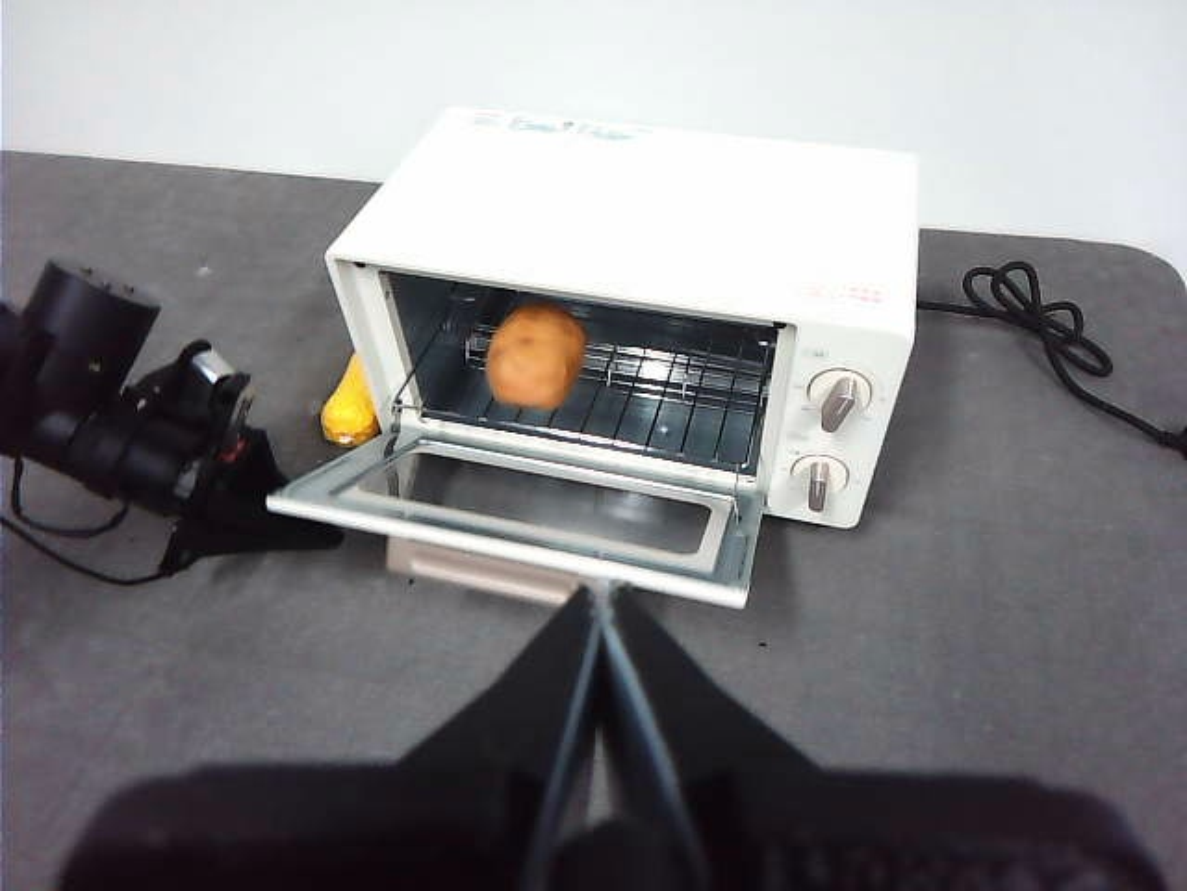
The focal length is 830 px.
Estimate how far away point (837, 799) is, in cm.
5.6
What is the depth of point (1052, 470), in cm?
65.7
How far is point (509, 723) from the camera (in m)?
0.09
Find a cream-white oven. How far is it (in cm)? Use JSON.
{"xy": [648, 186], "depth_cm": 56.6}
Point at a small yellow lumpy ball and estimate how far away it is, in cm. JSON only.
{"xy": [351, 401], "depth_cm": 65.9}
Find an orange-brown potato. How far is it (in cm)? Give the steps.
Pixel: (538, 355)
Opposite edges: (487, 343), (581, 367)
Size in the image = sqrt((581 - 487)**2 + (367 - 343)**2) = 97 px
Actual size ~ 6.4 cm
Depth = focal length * actual size / size in the image = 830 * 6.4 / 97 = 54.8 cm
